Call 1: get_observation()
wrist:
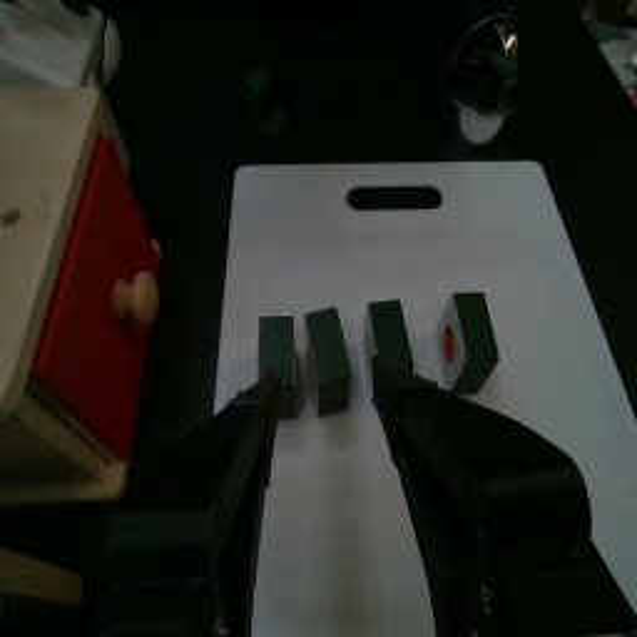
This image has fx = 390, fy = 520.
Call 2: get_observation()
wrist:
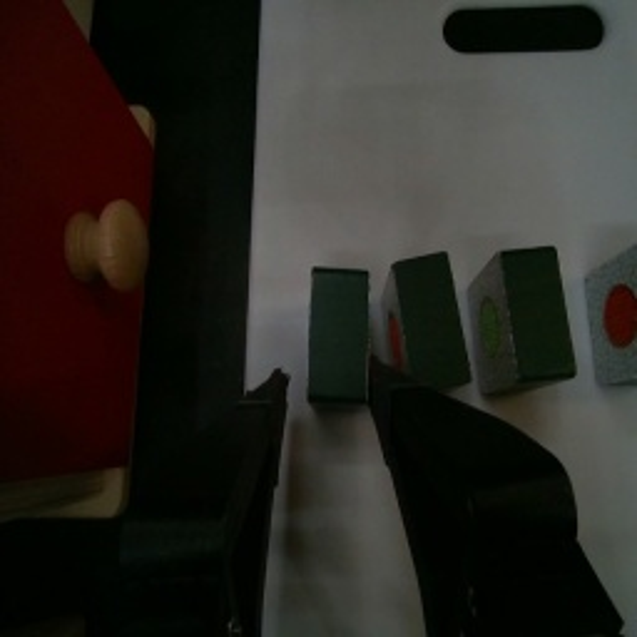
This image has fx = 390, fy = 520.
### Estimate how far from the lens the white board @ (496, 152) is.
around 17.5 cm

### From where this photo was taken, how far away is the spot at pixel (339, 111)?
around 18.2 cm

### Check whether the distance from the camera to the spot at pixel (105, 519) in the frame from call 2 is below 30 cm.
yes

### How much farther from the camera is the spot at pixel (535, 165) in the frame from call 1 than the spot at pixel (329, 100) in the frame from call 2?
12.2 cm

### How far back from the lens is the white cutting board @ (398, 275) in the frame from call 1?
around 26.4 cm

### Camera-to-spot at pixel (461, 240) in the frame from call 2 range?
around 17.0 cm

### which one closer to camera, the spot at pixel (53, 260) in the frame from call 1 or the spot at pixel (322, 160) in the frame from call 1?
the spot at pixel (53, 260) in the frame from call 1

